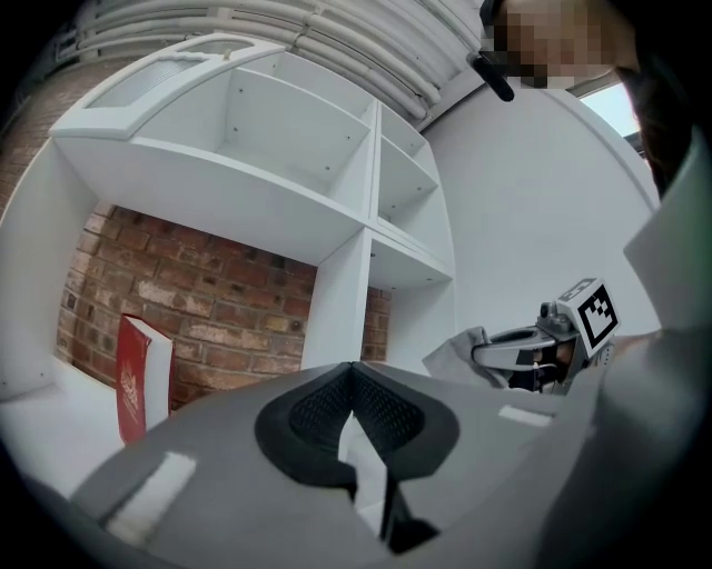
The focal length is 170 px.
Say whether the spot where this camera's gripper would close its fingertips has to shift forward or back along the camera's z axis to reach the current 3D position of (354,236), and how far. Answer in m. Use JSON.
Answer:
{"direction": "forward", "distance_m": 0.179}

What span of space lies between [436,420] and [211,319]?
493 millimetres

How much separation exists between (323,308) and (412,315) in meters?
0.271

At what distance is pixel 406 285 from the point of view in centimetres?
46.9

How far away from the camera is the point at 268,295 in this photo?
439 mm

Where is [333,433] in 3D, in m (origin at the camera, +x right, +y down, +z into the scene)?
(-0.012, 0.087, 0.076)

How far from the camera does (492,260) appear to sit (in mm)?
587

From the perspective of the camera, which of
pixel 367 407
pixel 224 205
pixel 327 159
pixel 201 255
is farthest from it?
pixel 327 159

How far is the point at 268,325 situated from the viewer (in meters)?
0.423

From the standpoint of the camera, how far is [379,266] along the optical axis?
365mm

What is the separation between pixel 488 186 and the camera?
0.629 metres

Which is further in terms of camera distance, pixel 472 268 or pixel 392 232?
pixel 472 268

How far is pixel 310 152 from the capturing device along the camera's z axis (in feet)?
1.395

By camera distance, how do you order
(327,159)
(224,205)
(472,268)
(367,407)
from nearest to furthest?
(367,407) → (224,205) → (327,159) → (472,268)

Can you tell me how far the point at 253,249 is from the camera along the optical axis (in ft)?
1.423

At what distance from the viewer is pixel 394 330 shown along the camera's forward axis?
1.675 ft

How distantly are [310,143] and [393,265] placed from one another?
1.390 ft

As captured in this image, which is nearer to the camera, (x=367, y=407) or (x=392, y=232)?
(x=367, y=407)

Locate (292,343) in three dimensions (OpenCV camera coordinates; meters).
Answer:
(-0.177, 0.175, 0.447)

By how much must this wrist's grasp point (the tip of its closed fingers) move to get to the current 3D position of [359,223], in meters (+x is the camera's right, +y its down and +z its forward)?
(0.001, -0.147, 0.149)

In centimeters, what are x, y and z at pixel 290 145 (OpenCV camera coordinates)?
(-18.7, -40.9, 39.7)

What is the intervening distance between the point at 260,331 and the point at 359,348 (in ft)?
1.075

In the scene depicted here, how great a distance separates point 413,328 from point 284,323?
36.5cm

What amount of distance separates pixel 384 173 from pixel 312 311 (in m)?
0.481

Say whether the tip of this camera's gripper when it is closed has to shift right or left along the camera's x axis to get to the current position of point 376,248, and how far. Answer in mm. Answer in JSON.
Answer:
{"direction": "right", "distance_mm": 32}

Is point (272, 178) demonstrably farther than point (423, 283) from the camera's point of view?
No

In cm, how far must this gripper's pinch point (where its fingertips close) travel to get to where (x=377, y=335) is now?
53.4
